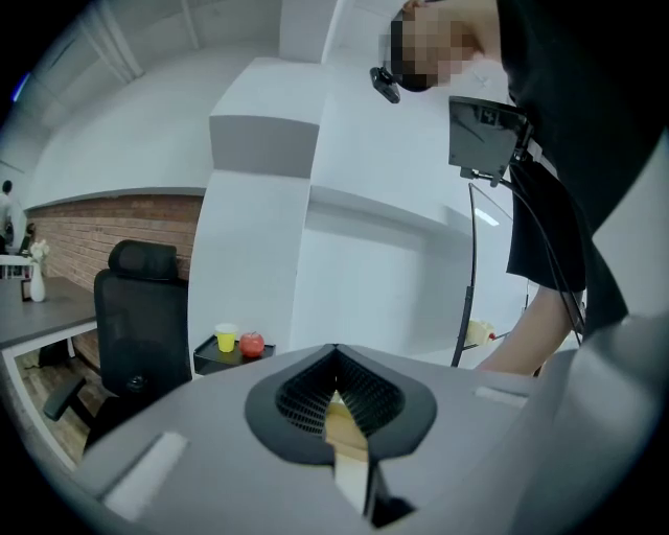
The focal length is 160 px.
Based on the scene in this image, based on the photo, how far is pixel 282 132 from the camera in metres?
0.42

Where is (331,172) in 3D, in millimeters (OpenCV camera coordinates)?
(-12, -403, 618)

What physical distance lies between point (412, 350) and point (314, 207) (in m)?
1.02

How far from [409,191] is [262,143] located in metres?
0.69

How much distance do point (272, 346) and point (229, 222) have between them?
47.7 centimetres

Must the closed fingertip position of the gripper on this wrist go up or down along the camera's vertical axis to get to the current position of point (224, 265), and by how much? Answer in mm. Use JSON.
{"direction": "up", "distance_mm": 56}

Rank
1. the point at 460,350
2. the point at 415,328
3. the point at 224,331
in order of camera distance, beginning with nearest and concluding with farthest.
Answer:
the point at 224,331 → the point at 460,350 → the point at 415,328

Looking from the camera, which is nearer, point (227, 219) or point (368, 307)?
point (227, 219)

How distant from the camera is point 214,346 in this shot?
16.52 inches

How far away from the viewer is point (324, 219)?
0.75 meters

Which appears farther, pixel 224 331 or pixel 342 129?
pixel 342 129

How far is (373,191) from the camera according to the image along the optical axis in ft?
2.17

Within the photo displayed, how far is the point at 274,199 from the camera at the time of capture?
20.97 inches

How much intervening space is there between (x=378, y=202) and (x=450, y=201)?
1.720 ft

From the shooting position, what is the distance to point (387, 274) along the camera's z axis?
0.83 meters

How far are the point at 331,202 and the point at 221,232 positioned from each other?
49.8 cm

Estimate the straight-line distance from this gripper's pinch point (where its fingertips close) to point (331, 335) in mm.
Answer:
703

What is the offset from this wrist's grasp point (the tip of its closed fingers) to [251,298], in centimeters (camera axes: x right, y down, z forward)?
(-29.9, 5.7, 40.0)

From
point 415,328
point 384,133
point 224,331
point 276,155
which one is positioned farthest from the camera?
point 415,328

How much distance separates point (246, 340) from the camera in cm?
41.9

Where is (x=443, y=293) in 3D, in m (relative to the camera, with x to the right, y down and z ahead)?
(0.734, 0.178, 0.932)

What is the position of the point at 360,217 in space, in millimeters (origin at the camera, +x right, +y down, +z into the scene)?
(133, -255, 794)

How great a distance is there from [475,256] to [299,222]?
2.762ft

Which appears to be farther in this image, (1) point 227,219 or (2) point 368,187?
(2) point 368,187

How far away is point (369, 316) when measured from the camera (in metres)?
0.80

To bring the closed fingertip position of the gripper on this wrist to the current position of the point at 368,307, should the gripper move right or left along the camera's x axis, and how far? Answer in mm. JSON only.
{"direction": "right", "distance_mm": 168}

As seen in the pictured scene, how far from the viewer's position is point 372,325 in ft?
2.63
